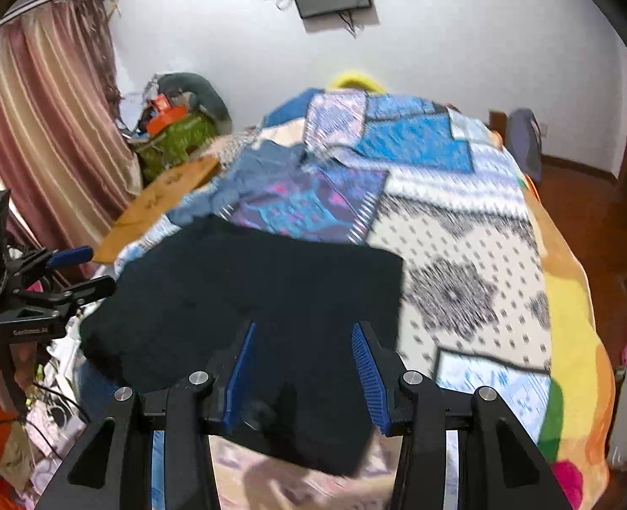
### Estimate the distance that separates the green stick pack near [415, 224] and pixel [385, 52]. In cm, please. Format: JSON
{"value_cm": null}

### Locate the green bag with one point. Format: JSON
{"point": [171, 142]}

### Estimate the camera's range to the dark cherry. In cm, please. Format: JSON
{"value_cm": null}

